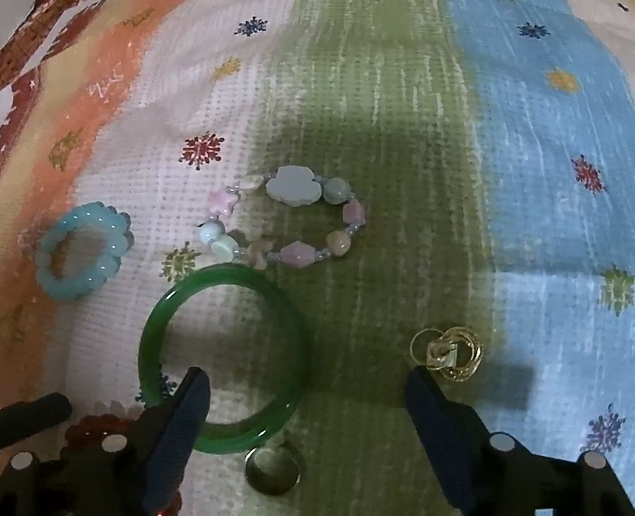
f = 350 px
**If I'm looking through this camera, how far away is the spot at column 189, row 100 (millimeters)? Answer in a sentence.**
Looking through the camera, the spot at column 189, row 100 is about 181 millimetres away.

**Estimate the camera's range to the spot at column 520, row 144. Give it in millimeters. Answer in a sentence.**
Relative to the camera, the spot at column 520, row 144 sits at a depth of 135 millimetres.

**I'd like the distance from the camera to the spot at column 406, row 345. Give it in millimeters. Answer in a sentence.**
The spot at column 406, row 345 lies at roughly 118 millimetres from the camera.

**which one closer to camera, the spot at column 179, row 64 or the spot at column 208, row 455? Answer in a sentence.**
When the spot at column 179, row 64 and the spot at column 208, row 455 are compared by distance to the camera, the closer is the spot at column 208, row 455.

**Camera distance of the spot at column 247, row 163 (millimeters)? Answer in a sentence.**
The distance between the lens and the spot at column 247, row 163 is 156 millimetres.

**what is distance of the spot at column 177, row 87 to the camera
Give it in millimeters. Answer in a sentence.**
The spot at column 177, row 87 sits 189 millimetres from the camera.

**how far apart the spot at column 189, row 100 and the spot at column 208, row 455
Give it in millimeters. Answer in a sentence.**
In the real scene, the spot at column 189, row 100 and the spot at column 208, row 455 are separated by 186 millimetres, point to point.

